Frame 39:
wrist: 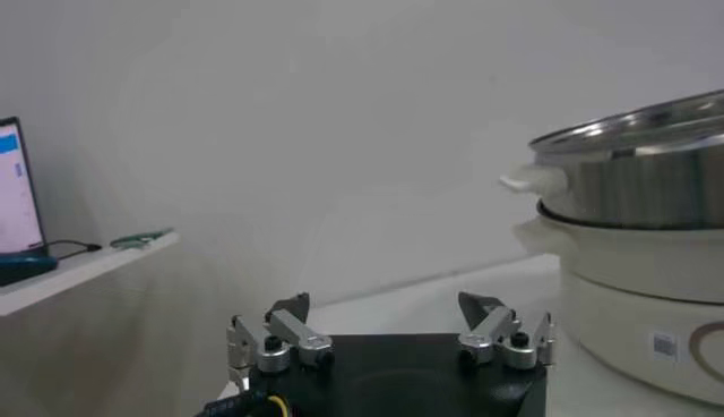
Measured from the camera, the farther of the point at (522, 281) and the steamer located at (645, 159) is the point at (522, 281).
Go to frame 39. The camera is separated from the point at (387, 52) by 637 mm.
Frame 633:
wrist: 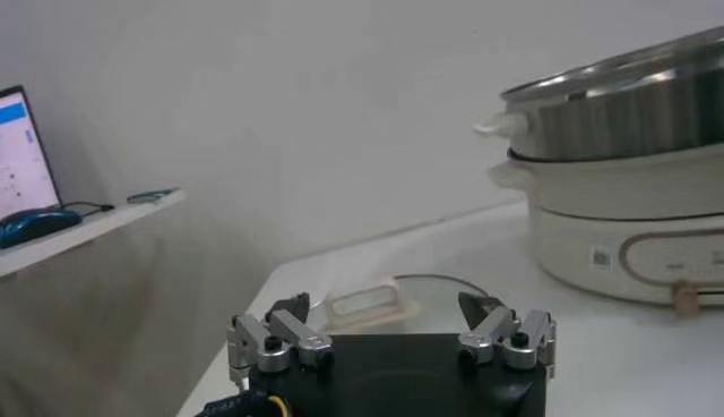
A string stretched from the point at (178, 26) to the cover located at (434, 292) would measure 664 mm.
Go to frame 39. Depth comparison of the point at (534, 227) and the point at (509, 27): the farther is the point at (509, 27).
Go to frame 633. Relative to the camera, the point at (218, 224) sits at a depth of 787 mm.
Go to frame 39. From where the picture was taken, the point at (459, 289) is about 619 mm away.
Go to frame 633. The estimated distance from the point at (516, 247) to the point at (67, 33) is 900 mm.
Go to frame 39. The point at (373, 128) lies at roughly 661 mm from the camera.
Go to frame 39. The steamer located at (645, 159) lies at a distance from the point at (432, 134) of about 411 mm.
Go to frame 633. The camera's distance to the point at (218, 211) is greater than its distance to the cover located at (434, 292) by 293 mm.
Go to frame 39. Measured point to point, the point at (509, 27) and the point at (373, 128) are 279 mm apart.
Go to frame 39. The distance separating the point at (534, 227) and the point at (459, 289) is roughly 262 mm.
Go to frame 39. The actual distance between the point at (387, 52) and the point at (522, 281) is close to 440 mm.
